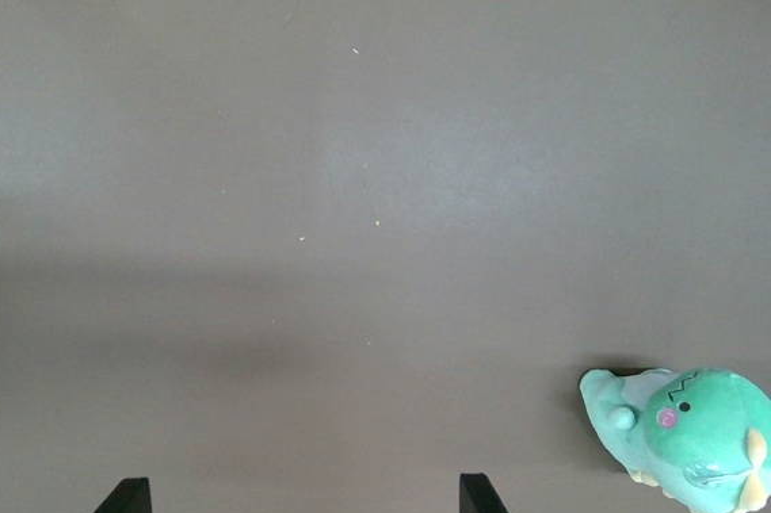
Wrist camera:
fingertip plane to the green plush toy at (x=687, y=433): 25.6 cm
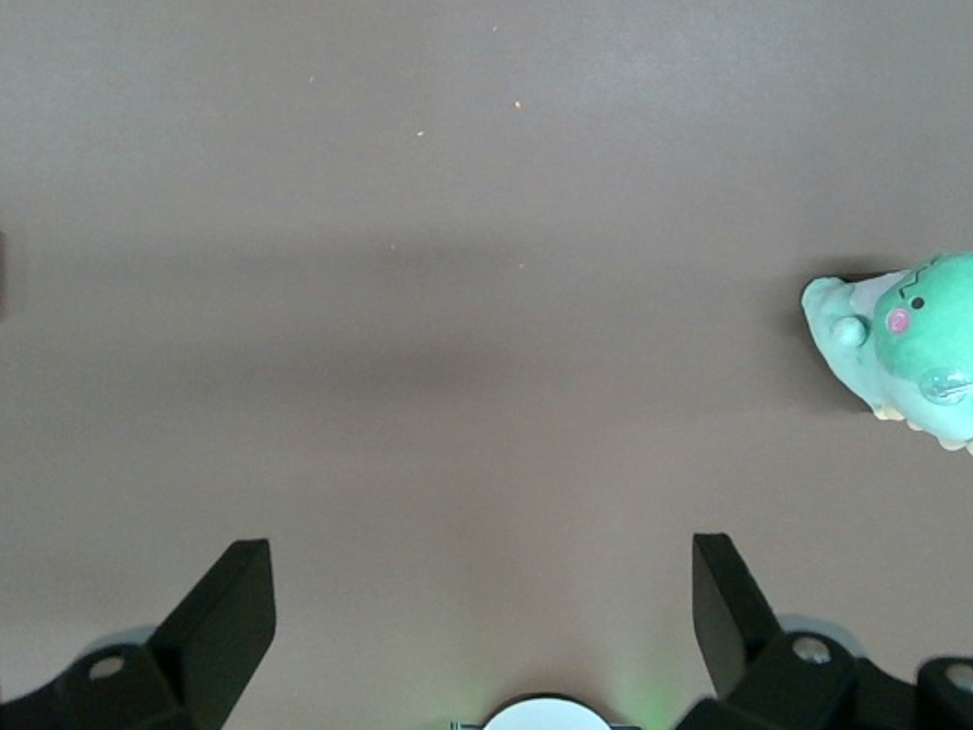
fingertip plane to the green plush toy at (x=942, y=342): 28.1 cm
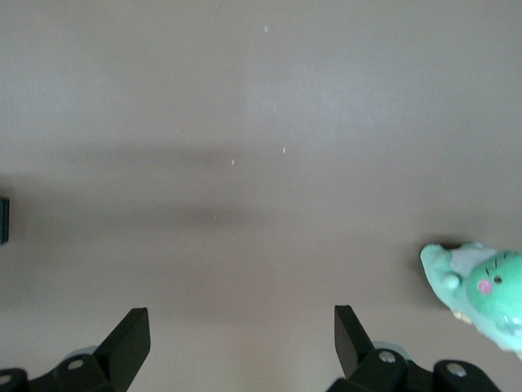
fingertip plane to the green plush toy at (x=474, y=278): 23.6 cm
